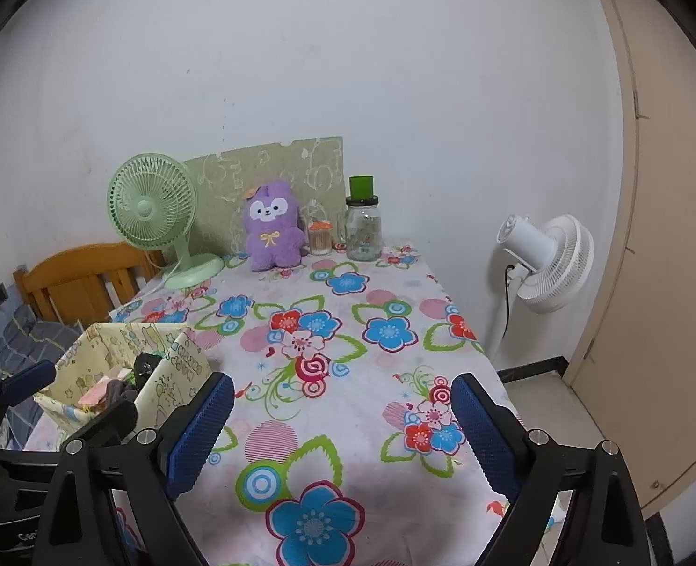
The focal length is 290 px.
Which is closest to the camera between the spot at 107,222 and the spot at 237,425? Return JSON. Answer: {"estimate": "spot at 237,425"}
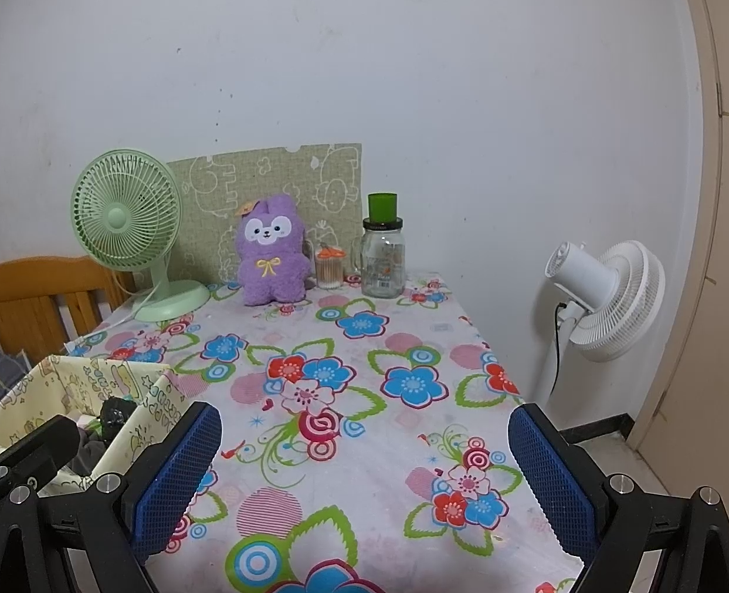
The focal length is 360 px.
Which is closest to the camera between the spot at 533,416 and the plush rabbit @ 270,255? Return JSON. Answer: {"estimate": "spot at 533,416"}
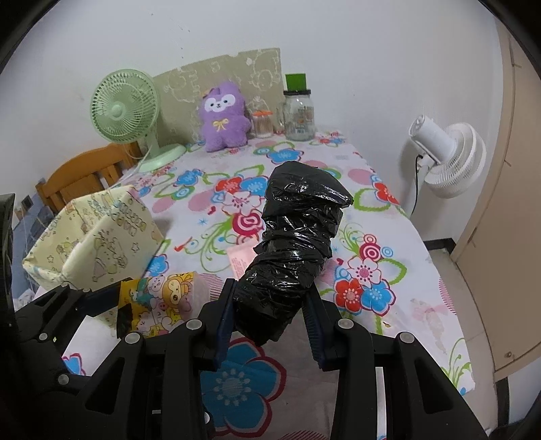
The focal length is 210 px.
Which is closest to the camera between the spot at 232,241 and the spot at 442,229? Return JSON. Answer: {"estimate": "spot at 232,241"}
